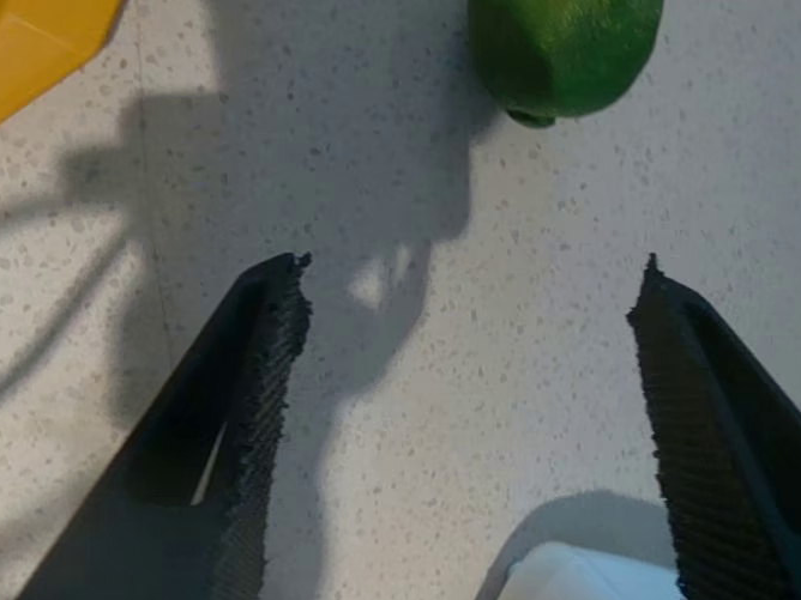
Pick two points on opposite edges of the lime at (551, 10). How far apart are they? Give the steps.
True size: about 6.4 cm
Edges: (468, 10), (662, 10)
Size in pixels = 662 - 468 = 194 px
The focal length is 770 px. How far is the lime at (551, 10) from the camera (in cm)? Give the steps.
Depth = focal length * true size / size in pixels = 770 * 6.4 / 194 = 25.4 cm
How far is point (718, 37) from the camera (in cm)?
33.8
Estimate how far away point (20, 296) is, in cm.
24.8
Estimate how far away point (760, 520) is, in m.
0.083
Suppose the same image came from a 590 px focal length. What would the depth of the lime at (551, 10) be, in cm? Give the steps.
Depth = focal length * true size / size in pixels = 590 * 6.4 / 194 = 19.5 cm
